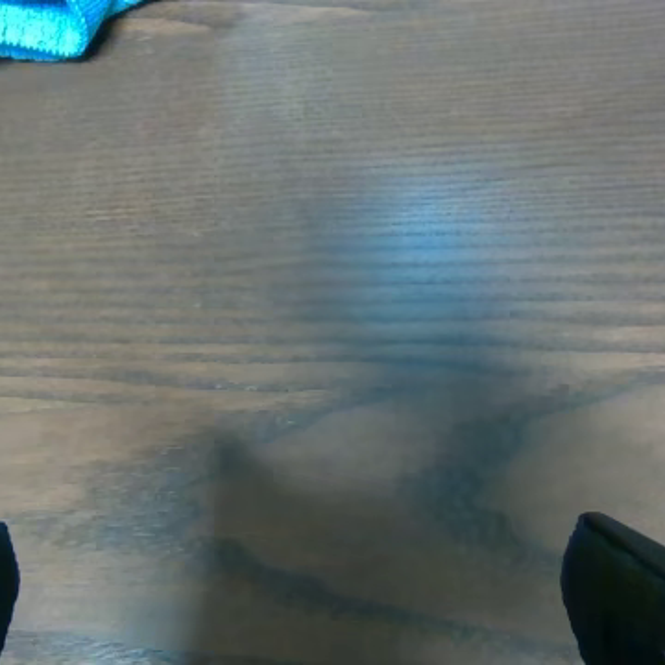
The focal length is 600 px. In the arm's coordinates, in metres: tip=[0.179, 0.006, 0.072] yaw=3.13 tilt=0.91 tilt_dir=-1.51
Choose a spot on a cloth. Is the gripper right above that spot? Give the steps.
Cloth: at (4, 28)
Spot straight below the gripper: (299, 581)
Offset right in the image: about -0.123 m
Offset up in the image: about 0.215 m
Image right, in the arm's axes = (cos(yaw), sin(yaw)) = (cos(3.13), sin(3.13)) = (-1.000, 0.012)
Image up, in the arm's axes = (-sin(yaw), cos(yaw)) = (-0.012, -1.000)
Move = offset right * image right + offset up * image up = -0.123 * (-1.000, 0.012) + 0.215 * (-0.012, -1.000) = (0.120, -0.216) m
Target = tip + move = (0.179, 0.006) + (0.120, -0.216) = (0.299, -0.210) m
Length of the move = sqrt(0.120^2 + (-0.216)^2) = 0.247 m
Lined up (within 0.02 m)? 0.247 >= 0.02, so no
